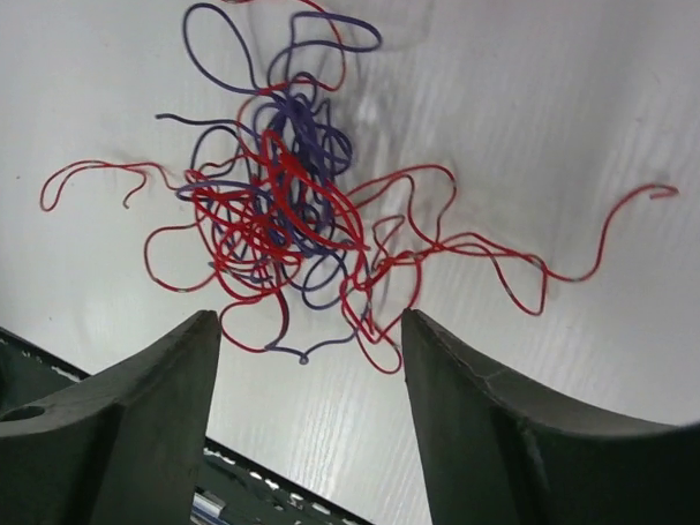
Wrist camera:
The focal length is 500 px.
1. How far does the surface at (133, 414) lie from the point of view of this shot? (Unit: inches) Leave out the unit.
3.0
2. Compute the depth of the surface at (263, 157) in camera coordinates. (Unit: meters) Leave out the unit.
0.222
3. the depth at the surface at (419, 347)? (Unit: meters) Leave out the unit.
0.124
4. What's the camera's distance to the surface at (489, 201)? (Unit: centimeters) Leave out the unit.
20.0
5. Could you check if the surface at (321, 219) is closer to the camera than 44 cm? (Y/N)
Y
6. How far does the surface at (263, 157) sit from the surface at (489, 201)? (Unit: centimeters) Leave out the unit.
9.9
